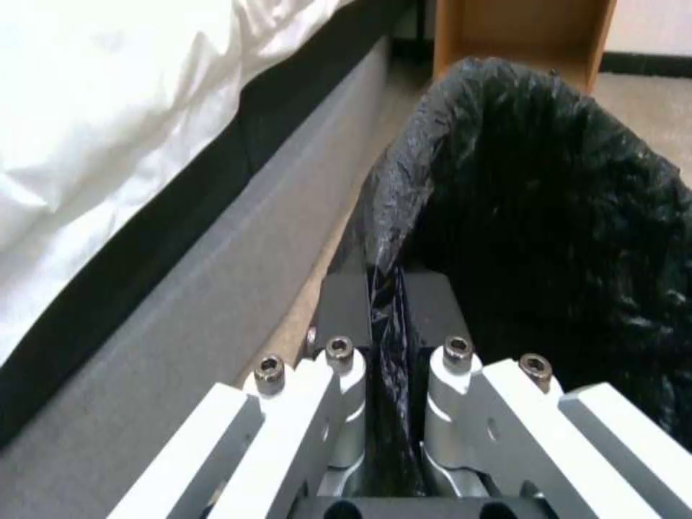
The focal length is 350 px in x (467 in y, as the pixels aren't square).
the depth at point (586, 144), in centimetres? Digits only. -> 18
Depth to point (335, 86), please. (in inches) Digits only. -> 27
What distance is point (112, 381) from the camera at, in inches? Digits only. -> 14
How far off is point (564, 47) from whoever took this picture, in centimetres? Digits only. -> 105
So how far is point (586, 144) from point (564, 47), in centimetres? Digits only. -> 110
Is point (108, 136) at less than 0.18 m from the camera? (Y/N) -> N
